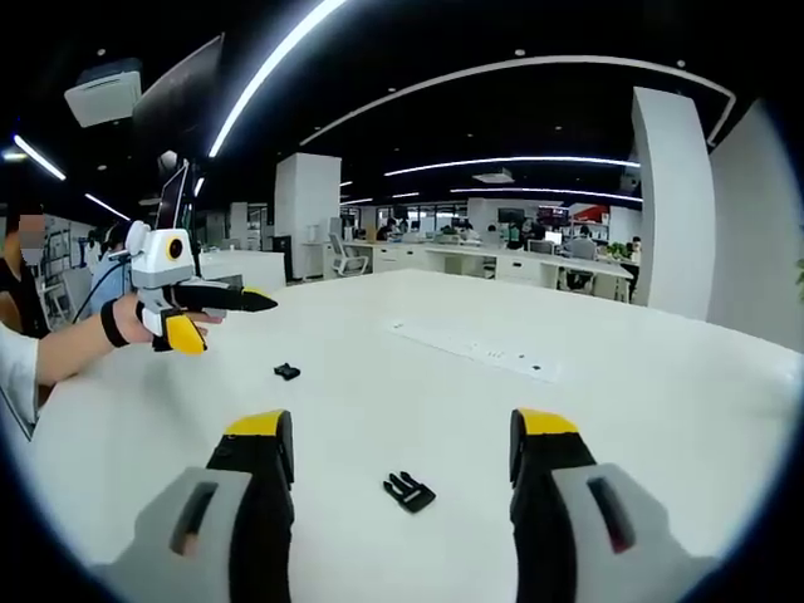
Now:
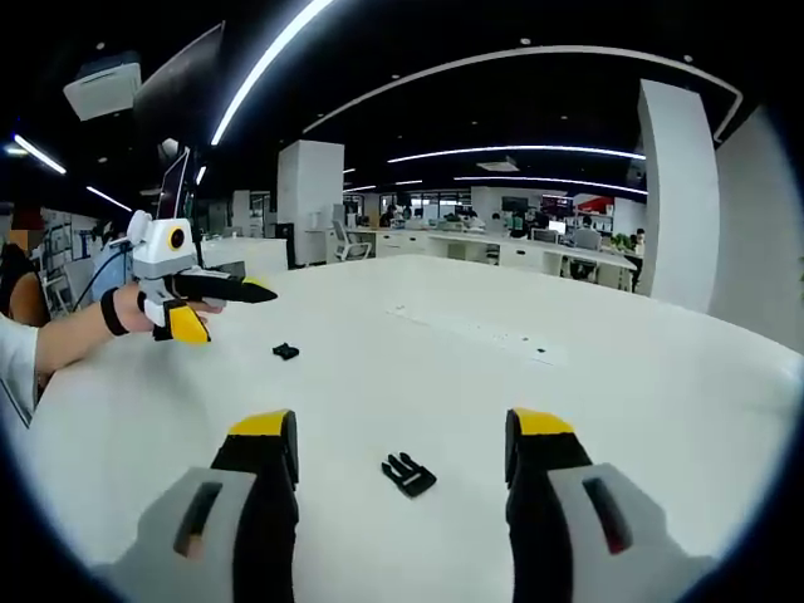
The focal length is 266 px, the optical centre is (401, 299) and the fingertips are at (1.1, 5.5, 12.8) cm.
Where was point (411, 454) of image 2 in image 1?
[411, 473]
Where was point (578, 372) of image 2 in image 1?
[574, 387]
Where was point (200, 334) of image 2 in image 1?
[197, 344]
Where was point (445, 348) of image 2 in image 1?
[442, 367]
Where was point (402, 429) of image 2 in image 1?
[401, 448]
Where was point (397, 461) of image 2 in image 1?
[398, 479]
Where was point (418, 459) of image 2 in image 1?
[418, 477]
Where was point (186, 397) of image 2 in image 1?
[188, 412]
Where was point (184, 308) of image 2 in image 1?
[181, 317]
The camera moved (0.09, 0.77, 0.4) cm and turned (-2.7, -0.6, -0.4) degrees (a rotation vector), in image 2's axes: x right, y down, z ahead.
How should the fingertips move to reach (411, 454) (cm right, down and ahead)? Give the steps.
Match in image 1: (411, 473)
Lens distortion: too large to triangulate
Estimated depth ~ 15.8 cm
Right of the camera ~ 0.7 cm
Down from the camera ~ 10.5 cm
Offset = (right, down, depth) - fingertips = (0.7, 10.5, 15.8) - (1.1, 5.5, 12.8) = (-0.4, 5.0, 3.0) cm
Between the fingers? no
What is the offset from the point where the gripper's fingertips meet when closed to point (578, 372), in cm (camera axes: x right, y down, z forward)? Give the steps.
Match in image 1: (574, 387)
Lens distortion: too large to triangulate
Estimated depth ~ 24.9 cm
Right of the camera ~ 20.6 cm
Down from the camera ~ 8.5 cm
Offset = (right, down, depth) - fingertips = (20.6, 8.5, 24.9) - (1.1, 5.5, 12.8) = (19.5, 3.0, 12.1) cm
Between the fingers? no
